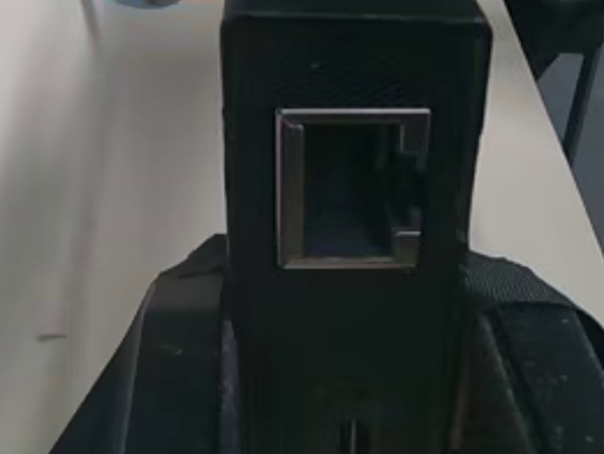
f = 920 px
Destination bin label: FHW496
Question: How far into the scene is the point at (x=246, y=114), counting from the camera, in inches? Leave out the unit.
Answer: 2.9

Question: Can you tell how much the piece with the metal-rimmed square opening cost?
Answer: No, I can't tell its price from this photo.

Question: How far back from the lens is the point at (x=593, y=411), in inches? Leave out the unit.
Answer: 2.7

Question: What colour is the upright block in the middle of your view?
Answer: Black.

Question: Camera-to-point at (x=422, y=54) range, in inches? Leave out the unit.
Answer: 2.8

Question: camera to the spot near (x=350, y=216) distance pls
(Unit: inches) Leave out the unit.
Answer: 3.0

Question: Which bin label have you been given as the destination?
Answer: FHW496.

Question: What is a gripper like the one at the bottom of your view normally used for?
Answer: It is normally used for grasping and holding objects.

